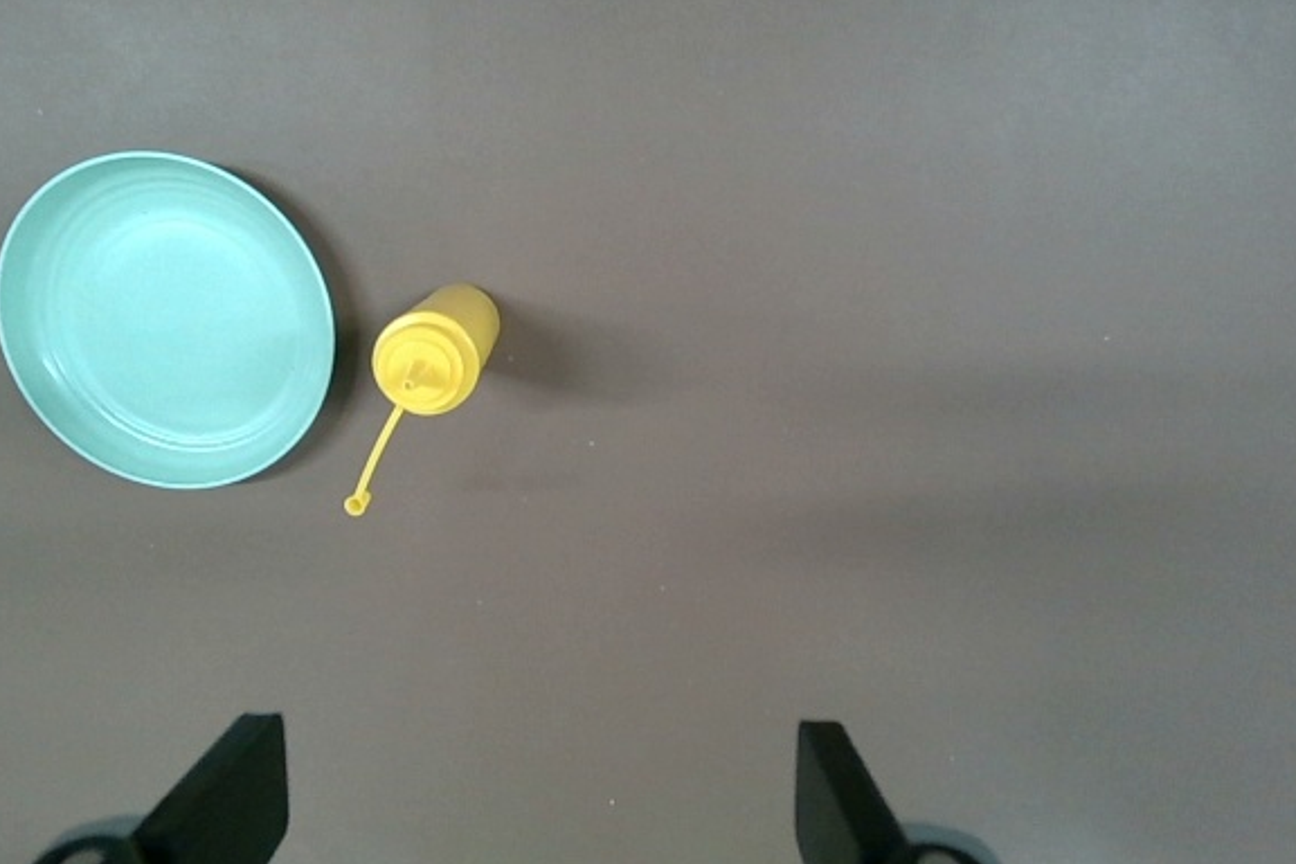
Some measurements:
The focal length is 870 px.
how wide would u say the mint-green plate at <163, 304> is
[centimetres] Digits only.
19.9
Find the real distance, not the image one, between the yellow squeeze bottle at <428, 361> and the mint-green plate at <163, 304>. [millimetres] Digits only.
242
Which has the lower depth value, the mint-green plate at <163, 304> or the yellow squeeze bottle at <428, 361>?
yellow squeeze bottle
